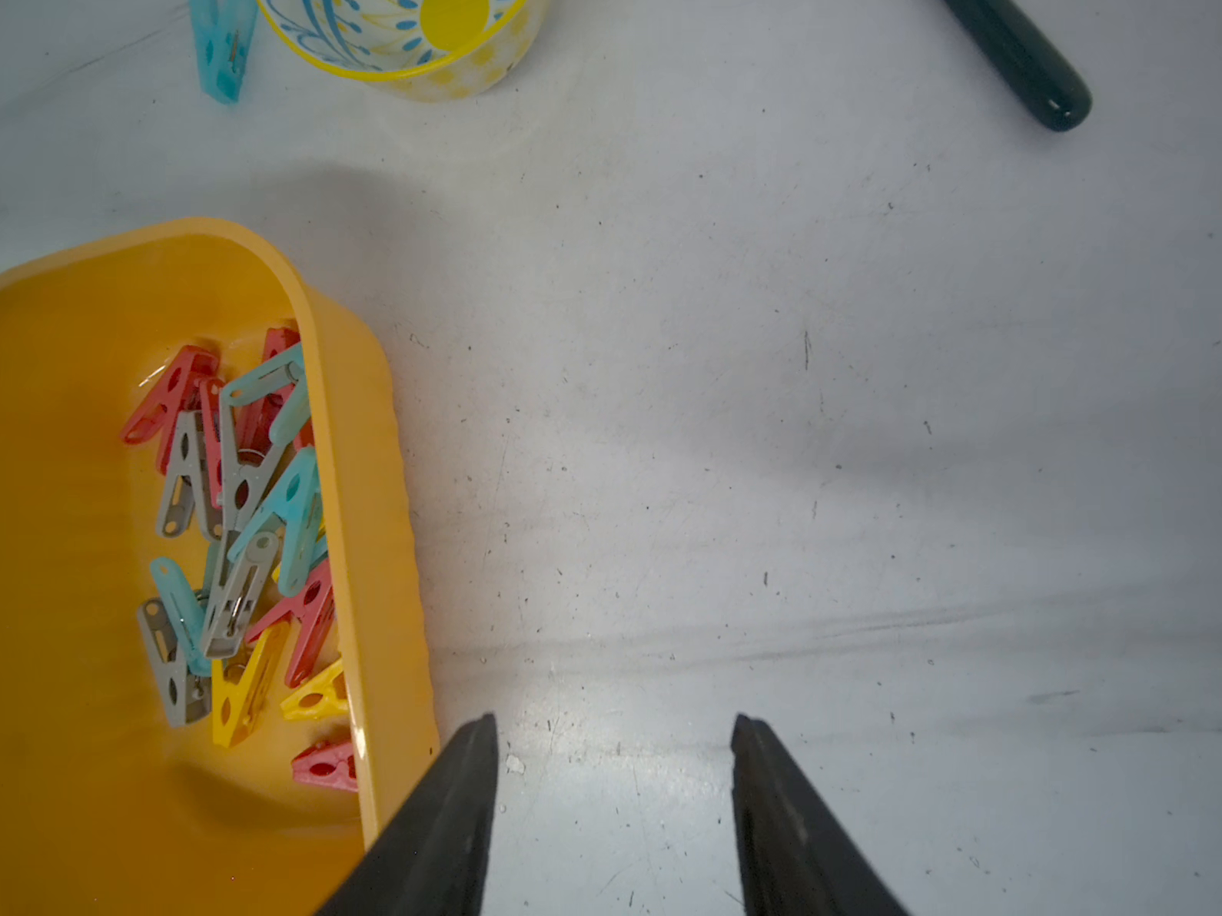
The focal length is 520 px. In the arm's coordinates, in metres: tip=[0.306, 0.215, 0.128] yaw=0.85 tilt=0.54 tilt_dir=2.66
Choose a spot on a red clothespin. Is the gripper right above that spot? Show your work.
Red clothespin: at (307, 606)
Going straight down, the gripper lands at: (662, 608)
Offset right in the image ≈ -0.150 m
Offset up in the image ≈ -0.003 m
Image right, in the arm's axes = (cos(yaw), sin(yaw)) = (cos(0.85), sin(0.85)) = (0.660, 0.751)
Image up, in the arm's axes = (-sin(yaw), cos(yaw)) = (-0.751, 0.660)
Move = offset right · image right + offset up · image up = -0.150 · (0.660, 0.751) + (-0.003) · (-0.751, 0.660) = (-0.097, -0.115) m
Target = tip + move = (0.306, 0.215) + (-0.097, -0.115) = (0.209, 0.100) m
Length of the move = √((-0.097)² + (-0.115)²) = 0.150 m
Lined up (within 0.02 m)? 0.150 ≥ 0.02, so no
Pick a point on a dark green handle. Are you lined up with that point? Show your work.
Dark green handle: at (1050, 87)
Going straight down, the gripper lands at: (662, 608)
Offset right in the image ≈ 0.138 m
Offset up in the image ≈ 0.178 m
Image right, in the arm's axes = (cos(yaw), sin(yaw)) = (cos(0.85), sin(0.85)) = (0.660, 0.751)
Image up, in the arm's axes = (-sin(yaw), cos(yaw)) = (-0.751, 0.660)
Move = offset right · image right + offset up · image up = 0.138 · (0.660, 0.751) + 0.178 · (-0.751, 0.660) = (-0.043, 0.221) m
Target = tip + move = (0.306, 0.215) + (-0.043, 0.221) = (0.263, 0.436) m
Length of the move = √((-0.043)² + 0.221²) = 0.225 m
Lined up (within 0.02 m)? 0.225 ≥ 0.02, so no
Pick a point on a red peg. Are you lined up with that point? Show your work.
Red peg: at (195, 363)
Going straight down, the gripper lands at: (662, 608)
Offset right in the image ≈ -0.213 m
Offset up in the image ≈ 0.095 m
Image right, in the arm's axes = (cos(yaw), sin(yaw)) = (cos(0.85), sin(0.85)) = (0.660, 0.751)
Image up, in the arm's axes = (-sin(yaw), cos(yaw)) = (-0.751, 0.660)
Move = offset right · image right + offset up · image up = -0.213 · (0.660, 0.751) + 0.095 · (-0.751, 0.660) = (-0.212, -0.097) m
Target = tip + move = (0.306, 0.215) + (-0.212, -0.097) = (0.094, 0.118) m
Length of the move = √((-0.212)² + (-0.097)²) = 0.233 m
Lined up (within 0.02 m)? 0.233 ≥ 0.02, so no
